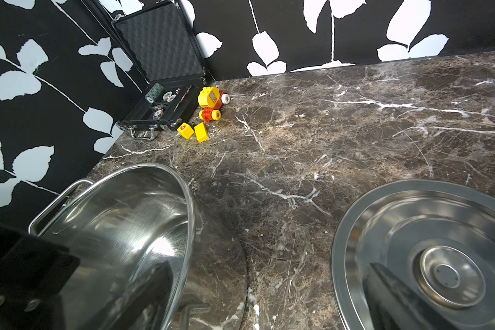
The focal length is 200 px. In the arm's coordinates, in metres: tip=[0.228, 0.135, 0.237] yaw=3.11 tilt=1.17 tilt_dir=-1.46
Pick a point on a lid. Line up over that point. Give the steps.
Lid: pixel (444, 236)
Spot straight below the gripper: (319, 309)
Gap right in the image ≈ 0.171 m
Gap up in the image ≈ 0.069 m
Image right, in the arm's axes = (cos(yaw), sin(yaw)) = (cos(3.11), sin(3.11)) = (-1.000, 0.032)
Image up, in the arm's axes = (-sin(yaw), cos(yaw)) = (-0.032, -1.000)
Move = gap right × image right + gap up × image up = 0.171 × (-1.000, 0.032) + 0.069 × (-0.032, -1.000) = (-0.173, -0.064) m
New position = tip + move = (0.228, 0.135) + (-0.173, -0.064) = (0.055, 0.071) m
Length of the move = √((-0.173)² + (-0.064)²) = 0.184 m
Lined up before moving (within 0.02 m)? 0.184 ≥ 0.02, so no
